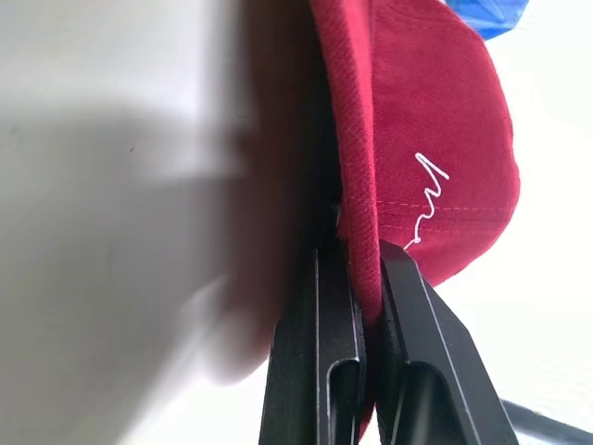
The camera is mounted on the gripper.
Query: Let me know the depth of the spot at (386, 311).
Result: around 6.4 cm
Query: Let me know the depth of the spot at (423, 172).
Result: around 10.9 cm
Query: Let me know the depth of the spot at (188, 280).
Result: around 7.6 cm
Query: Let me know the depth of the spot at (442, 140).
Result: around 11.4 cm
